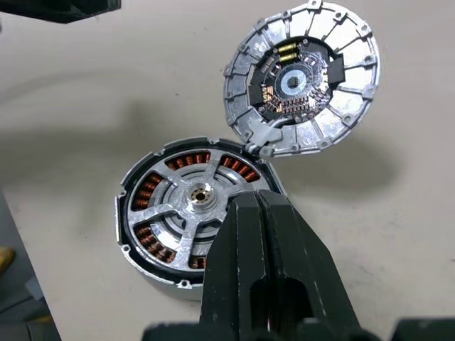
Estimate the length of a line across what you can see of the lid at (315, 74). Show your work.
Actual span ≈ 9.0 cm
Endpoints: (225, 110), (378, 50)
Apparent span = √((378 − 225)² + (110 − 50)²) = 164 px
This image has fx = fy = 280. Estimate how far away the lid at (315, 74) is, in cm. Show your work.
Distance = focal length × actual span ÷ apparent span = 280 × 9.0 ÷ 164 = 15.4 cm
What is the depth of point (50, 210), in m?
0.194
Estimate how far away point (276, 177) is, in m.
0.160
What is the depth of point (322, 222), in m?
0.181
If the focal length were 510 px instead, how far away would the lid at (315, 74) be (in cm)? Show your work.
Distance = focal length × actual span ÷ apparent span = 510 × 9.0 ÷ 164 = 28.0 cm
